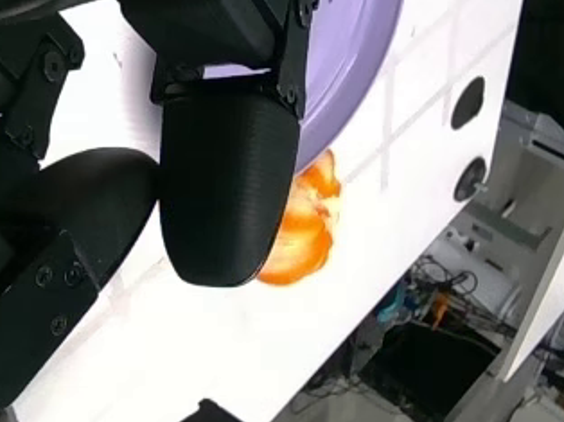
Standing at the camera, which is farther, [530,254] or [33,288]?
[530,254]

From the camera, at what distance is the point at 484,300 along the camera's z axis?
2709mm

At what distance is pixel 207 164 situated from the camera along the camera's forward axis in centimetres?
12.9

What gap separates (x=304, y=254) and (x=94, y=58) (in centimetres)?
22.7

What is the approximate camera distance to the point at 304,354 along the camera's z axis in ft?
2.402

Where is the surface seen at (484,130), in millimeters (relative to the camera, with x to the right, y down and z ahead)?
(220, -90, 799)

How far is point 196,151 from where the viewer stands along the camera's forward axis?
0.130 metres

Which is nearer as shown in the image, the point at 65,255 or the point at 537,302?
the point at 65,255

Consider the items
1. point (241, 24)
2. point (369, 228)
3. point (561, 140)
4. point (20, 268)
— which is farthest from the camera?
point (561, 140)

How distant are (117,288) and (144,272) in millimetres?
21

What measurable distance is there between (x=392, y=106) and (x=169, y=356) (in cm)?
26.7

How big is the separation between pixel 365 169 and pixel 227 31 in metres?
0.497

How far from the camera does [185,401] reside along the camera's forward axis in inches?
22.81

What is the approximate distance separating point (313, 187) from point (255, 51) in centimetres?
37.5

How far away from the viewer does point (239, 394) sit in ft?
2.152

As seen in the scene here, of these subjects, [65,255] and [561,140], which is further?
[561,140]

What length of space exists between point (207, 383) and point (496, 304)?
227.3cm

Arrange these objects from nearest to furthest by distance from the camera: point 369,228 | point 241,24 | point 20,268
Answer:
1. point 20,268
2. point 241,24
3. point 369,228

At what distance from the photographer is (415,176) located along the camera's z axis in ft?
2.344

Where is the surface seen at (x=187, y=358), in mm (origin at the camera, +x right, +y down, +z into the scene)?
(-72, 110, 543)

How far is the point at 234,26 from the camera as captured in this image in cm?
12.2

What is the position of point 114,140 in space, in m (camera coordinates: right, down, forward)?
(-0.083, -0.035, 0.346)

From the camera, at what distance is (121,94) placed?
1.094 ft
